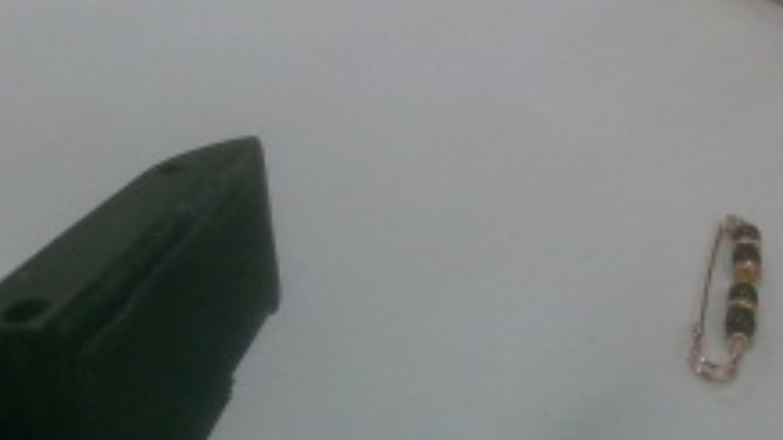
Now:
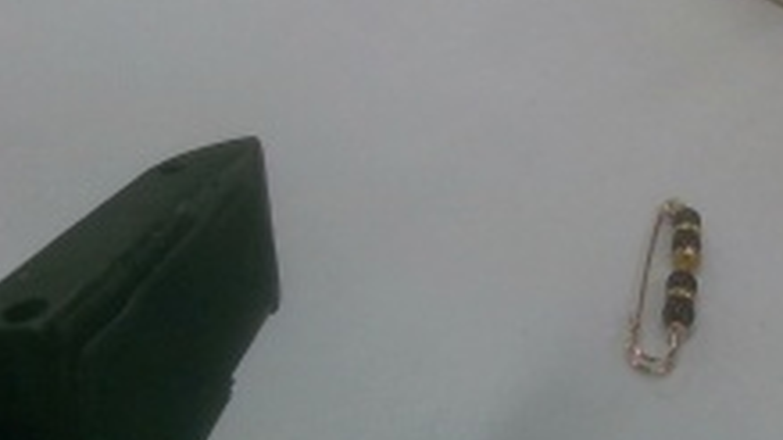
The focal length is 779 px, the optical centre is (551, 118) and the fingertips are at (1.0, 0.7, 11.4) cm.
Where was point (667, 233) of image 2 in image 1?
[727, 247]
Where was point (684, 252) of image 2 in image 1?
[745, 265]
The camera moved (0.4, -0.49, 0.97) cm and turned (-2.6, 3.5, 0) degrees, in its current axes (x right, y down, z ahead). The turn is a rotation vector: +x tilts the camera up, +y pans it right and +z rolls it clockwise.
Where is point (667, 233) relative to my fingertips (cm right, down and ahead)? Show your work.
Same point in image 1: (727, 247)
Lens distortion: small
Corrected for the turn = (727, 247) rotated by (2.6, -3.5, 0) degrees = (677, 210)
Shift in y = 210 - 233 = -23 px
Pixels from centre = 210 - 118 = 92 px
Depth = (focal length × move down - pixels from centre × move ahead) / shift = (779 × (-0.49) - 92 × 0.97) / (-23) = (-381.71 - 89.24) / (-23) = -470.95 / (-23) = 20.5 cm
Right of the camera = (x - centre x) × depth / focal length = (667 - 551) × 20.5 / 779 = 3.1 cm
Down from the camera = (y - centre y) × depth / focal length = (233 - 118) × 20.5 / 779 = 3.0 cm
Offset = (right, down, depth) - fingertips = (3.1, 3.0, 20.5) - (1.0, 0.7, 11.4) = (2.1, 2.3, 9.1) cm
Between the fingers? no
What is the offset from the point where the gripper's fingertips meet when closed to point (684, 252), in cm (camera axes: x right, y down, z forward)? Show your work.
Same point in image 1: (745, 265)
Lens distortion: small
Corrected for the turn = (745, 265) rotated by (2.6, -3.5, 0) degrees = (694, 227)
Shift in y = 227 - 252 = -25 px
Pixels from centre = 227 - 118 = 109 px
Depth = (focal length × move down - pixels from centre × move ahead) / shift = (779 × (-0.49) - 109 × 0.97) / (-25) = (-381.71 - 105.73) / (-25) = -487.44 / (-25) = 19.5 cm
Right of the camera = (x - centre x) × depth / focal length = (684 - 551) × 19.5 / 779 = 3.3 cm
Down from the camera = (y - centre y) × depth / focal length = (252 - 118) × 19.5 / 779 = 3.4 cm
Offset = (right, down, depth) - fingertips = (3.3, 3.4, 19.5) - (1.0, 0.7, 11.4) = (2.3, 2.7, 8.1) cm
Between the fingers? no
